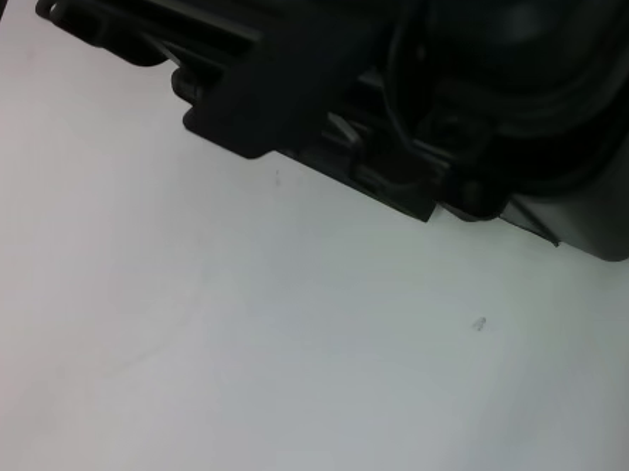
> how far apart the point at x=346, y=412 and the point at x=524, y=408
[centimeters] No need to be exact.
~7 cm
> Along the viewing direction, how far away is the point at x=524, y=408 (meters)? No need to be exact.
Close to 0.31 m.
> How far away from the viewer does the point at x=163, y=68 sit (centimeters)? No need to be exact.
Estimated at 44 cm.
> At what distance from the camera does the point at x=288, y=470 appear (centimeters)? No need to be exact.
34 cm, roughly.
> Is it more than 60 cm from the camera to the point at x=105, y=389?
no
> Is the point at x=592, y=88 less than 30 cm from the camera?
yes
